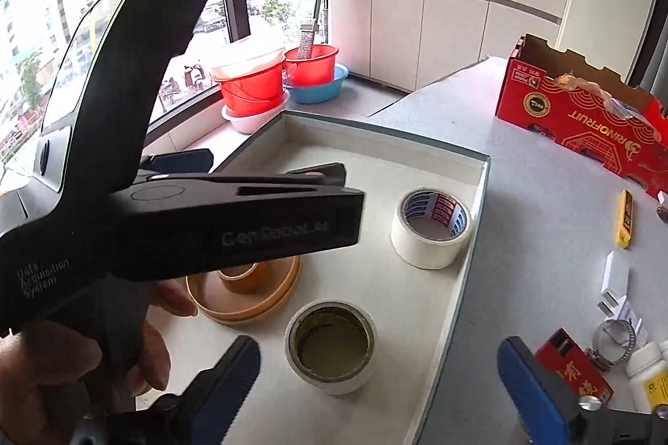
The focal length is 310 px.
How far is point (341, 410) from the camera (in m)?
0.155
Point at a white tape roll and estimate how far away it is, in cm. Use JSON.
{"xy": [431, 225], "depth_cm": 23.2}
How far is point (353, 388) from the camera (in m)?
0.156
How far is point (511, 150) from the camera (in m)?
0.309
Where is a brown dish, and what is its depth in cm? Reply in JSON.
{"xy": [228, 308], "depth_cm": 17.9}
